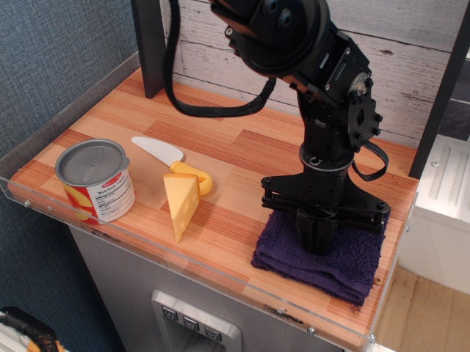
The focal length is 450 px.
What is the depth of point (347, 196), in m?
0.355
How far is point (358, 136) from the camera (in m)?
0.302
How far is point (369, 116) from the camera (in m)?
0.298
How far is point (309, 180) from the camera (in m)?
0.339
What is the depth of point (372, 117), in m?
0.304
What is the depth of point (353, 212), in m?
0.367
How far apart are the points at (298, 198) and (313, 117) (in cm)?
8.0
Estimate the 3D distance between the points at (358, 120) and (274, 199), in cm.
11.9
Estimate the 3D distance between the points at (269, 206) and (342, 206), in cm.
6.5
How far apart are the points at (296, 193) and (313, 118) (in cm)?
7.9
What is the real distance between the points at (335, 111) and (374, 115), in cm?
2.6
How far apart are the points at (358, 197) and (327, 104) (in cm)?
8.5
